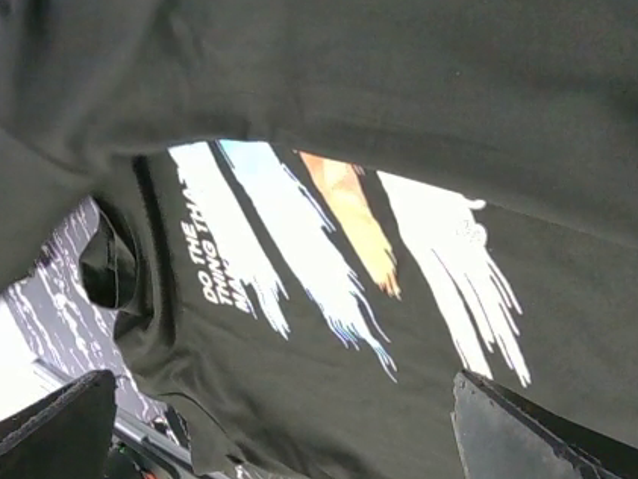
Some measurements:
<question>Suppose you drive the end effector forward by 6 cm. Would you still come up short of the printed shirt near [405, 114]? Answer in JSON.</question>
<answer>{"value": true}</answer>
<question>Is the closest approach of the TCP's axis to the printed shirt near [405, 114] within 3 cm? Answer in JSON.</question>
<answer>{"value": false}</answer>
